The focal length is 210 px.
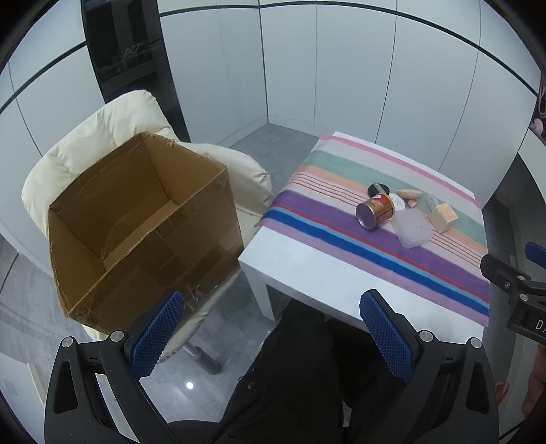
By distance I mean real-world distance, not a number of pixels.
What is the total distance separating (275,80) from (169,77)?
0.809 m

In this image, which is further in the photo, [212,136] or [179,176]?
[212,136]

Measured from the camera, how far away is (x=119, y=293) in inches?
7.18

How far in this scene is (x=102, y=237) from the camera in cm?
39.3

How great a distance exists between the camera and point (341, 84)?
1011 millimetres

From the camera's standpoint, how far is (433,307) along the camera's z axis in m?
0.279

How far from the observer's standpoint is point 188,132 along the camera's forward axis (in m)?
1.066

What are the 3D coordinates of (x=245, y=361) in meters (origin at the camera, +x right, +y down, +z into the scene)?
(-0.091, 0.460, 0.636)

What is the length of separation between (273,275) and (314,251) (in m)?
0.085

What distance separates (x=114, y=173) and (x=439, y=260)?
2.365 feet

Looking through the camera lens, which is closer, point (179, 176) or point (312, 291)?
point (312, 291)

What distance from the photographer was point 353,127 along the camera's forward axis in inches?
46.85

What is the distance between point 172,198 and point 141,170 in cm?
12.2

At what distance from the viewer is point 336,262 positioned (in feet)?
1.156

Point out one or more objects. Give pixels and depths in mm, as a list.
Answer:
- cream chair (113, 137): 433 mm

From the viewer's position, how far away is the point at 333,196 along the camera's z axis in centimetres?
44.4

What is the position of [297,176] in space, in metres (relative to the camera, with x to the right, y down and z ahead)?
(0.063, -0.131, 0.488)

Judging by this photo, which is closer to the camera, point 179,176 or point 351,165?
point 179,176
